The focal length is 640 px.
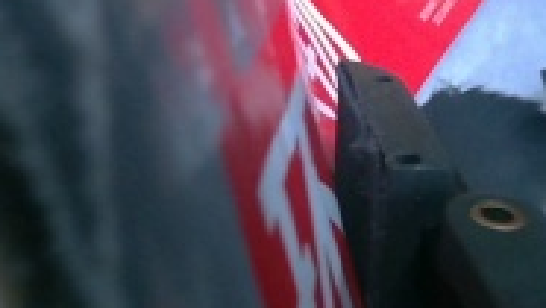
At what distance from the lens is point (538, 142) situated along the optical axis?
6.29 inches

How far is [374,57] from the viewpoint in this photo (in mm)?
163

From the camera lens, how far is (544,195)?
151 mm

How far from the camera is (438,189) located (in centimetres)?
7.3

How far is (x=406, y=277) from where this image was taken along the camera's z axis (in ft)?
0.25
